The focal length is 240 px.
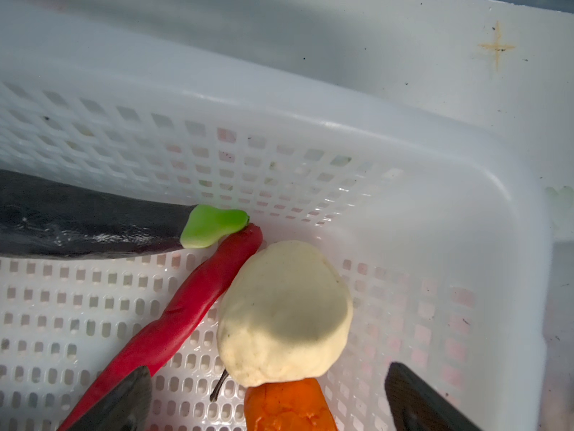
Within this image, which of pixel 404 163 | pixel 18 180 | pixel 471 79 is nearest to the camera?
pixel 404 163

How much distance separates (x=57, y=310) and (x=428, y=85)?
0.310 metres

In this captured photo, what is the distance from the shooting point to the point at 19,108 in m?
0.076

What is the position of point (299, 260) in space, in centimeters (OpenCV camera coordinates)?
(0.5, 2.1, 11.7)

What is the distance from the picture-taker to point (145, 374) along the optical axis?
0.265 feet

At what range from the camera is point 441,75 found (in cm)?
21.1

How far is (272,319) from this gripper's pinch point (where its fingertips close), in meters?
0.021

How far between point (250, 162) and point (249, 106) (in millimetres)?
29

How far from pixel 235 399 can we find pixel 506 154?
19.9 cm

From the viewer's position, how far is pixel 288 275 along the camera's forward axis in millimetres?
112

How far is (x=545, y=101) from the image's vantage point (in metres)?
0.232

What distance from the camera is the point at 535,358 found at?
0.294 ft

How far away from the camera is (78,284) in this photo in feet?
0.482

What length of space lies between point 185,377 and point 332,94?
185 millimetres

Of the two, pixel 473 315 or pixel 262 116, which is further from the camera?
pixel 473 315

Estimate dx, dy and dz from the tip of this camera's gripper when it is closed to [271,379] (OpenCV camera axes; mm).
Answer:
(1, 18, 25)

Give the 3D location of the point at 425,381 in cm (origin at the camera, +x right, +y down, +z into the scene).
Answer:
(6.1, 6.9, 10.7)

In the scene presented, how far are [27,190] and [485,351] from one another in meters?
0.210

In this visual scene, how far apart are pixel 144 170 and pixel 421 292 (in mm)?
140

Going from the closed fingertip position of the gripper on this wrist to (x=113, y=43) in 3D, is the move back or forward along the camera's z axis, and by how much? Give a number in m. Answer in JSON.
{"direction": "back", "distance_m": 0.024}

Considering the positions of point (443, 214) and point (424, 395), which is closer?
point (424, 395)

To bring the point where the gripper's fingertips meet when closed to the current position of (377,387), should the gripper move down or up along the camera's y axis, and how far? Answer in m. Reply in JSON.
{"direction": "down", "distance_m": 0.029}

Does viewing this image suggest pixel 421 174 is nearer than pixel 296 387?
Yes

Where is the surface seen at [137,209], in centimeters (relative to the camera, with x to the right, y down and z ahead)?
(-8.1, -0.3, 12.5)

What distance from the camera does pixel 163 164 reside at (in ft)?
0.344

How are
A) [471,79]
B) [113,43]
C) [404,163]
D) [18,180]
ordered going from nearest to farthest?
[113,43] < [404,163] < [18,180] < [471,79]

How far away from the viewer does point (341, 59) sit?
193 mm
